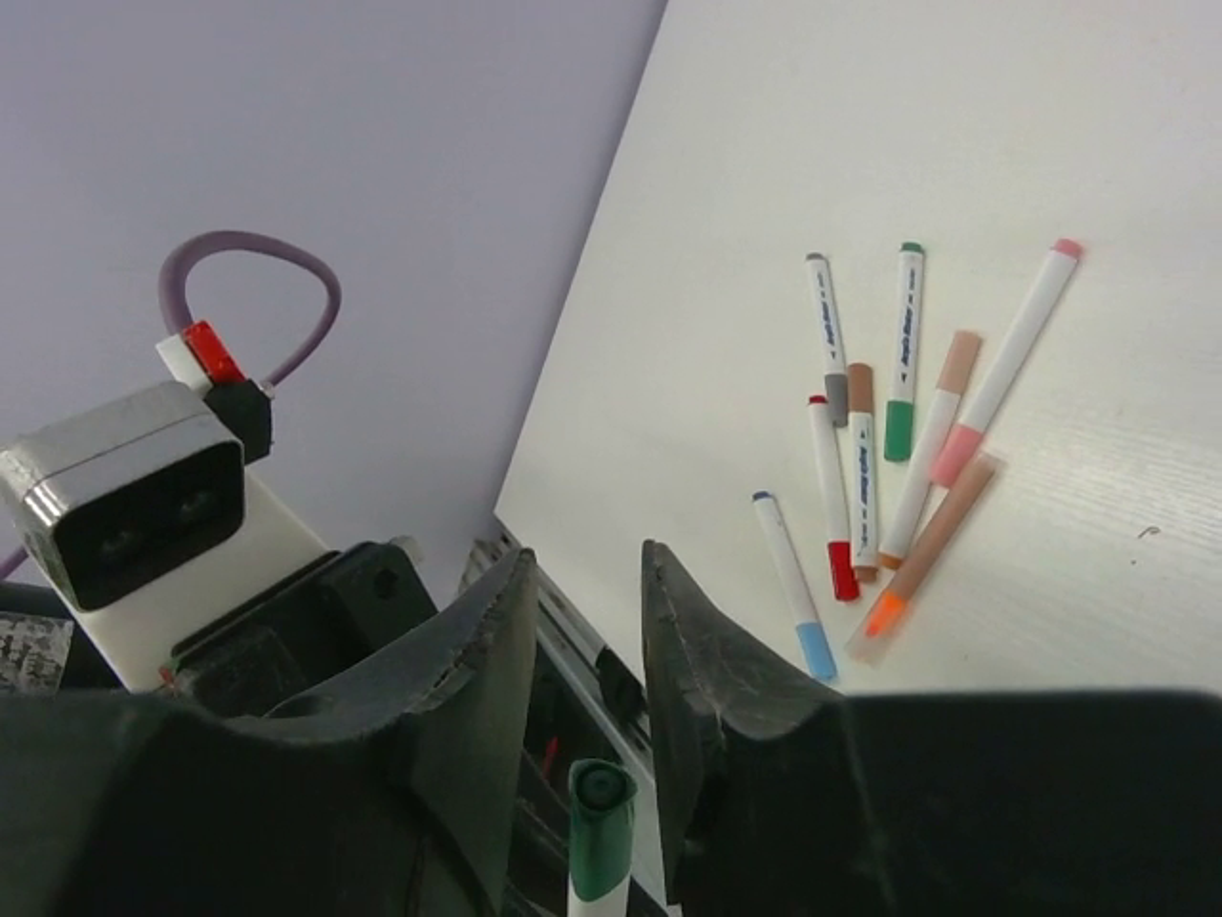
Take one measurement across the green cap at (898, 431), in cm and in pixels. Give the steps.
True size ~ 3.1 cm
Edges: (897, 461), (900, 402)
Size in pixels = sqrt((900 - 897)**2 + (461 - 402)**2) = 59 px
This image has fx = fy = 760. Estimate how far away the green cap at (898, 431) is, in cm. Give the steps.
Distance from the camera = focal length * true size / size in pixels = 760 * 3.1 / 59 = 39.9 cm
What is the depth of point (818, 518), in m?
0.430
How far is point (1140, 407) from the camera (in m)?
0.293
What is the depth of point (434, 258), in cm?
77.2
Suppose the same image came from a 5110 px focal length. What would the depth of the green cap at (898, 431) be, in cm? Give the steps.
Distance from the camera = focal length * true size / size in pixels = 5110 * 3.1 / 59 = 268.5 cm
